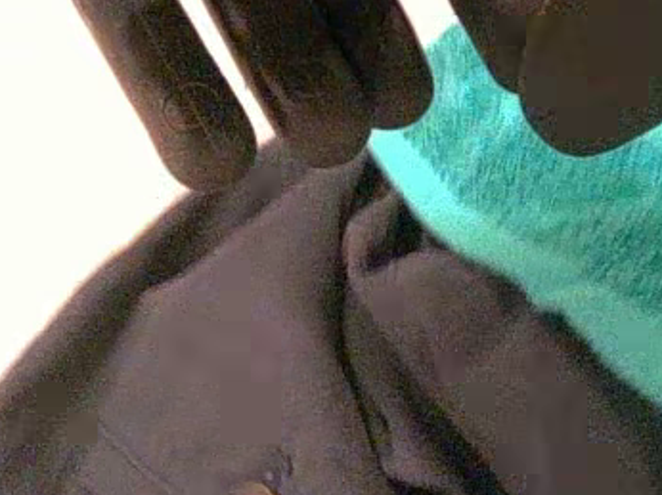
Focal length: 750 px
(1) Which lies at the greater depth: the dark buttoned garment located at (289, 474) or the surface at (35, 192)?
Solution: The surface at (35, 192) is further.
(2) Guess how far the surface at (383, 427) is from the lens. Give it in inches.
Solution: I'd say 7.5 in.
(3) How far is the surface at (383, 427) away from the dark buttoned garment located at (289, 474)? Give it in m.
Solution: Close to 0.025 m.
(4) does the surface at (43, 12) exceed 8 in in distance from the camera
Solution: yes
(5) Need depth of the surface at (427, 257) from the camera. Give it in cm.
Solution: Depth: 20.3 cm.
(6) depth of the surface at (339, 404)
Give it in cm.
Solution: It's 19.0 cm away.
